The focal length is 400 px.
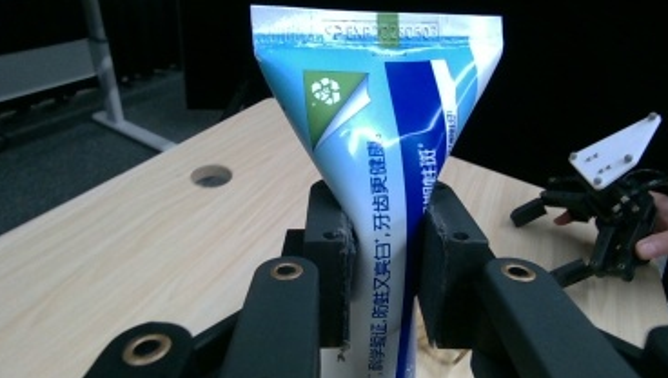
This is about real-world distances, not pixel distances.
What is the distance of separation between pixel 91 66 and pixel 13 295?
157.7cm

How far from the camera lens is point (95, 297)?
0.34 meters

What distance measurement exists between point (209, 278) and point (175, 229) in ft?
0.26

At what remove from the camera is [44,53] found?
144.1 cm

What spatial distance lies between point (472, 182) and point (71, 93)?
2.05 m

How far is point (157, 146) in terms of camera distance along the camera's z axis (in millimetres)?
1629

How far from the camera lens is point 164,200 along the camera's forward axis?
0.44 m

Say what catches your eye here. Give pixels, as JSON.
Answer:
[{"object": "tube", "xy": [385, 173]}]

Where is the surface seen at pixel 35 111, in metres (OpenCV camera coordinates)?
(-1.335, -0.346, 1.774)

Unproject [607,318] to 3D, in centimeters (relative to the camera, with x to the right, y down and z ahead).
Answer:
(26.8, 12.7, 38.0)

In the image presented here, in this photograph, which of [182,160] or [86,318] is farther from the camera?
[182,160]

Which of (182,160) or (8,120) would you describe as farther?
(8,120)

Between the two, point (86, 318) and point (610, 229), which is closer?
point (86, 318)

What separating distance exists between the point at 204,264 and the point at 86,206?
15.5cm

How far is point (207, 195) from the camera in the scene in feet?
1.50

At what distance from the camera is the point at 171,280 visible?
1.176 ft

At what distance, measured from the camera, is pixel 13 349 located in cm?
29.4

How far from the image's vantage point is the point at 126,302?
0.34 m
